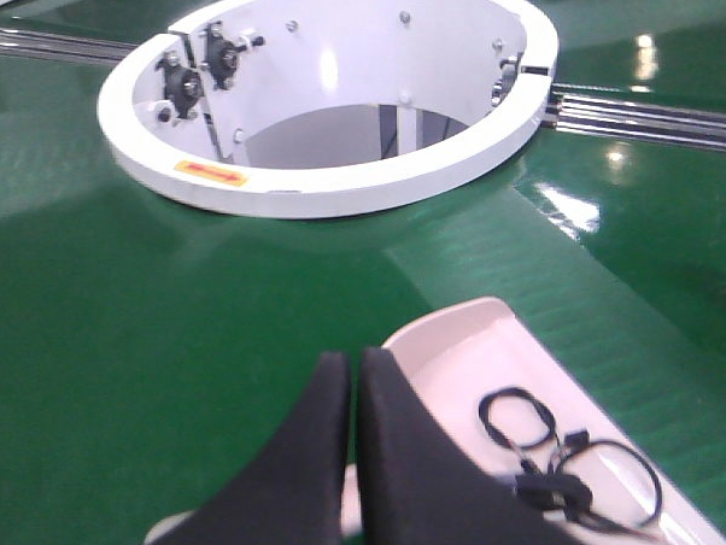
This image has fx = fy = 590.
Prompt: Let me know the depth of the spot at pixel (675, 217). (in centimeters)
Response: 55.9 cm

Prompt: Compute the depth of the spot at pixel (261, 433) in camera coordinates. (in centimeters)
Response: 42.1 cm

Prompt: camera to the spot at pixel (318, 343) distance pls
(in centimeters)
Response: 47.5 cm

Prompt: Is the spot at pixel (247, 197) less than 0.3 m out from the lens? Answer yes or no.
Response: no

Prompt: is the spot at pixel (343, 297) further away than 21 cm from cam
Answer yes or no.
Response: yes

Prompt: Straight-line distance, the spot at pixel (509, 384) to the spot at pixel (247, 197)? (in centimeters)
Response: 29.8 cm

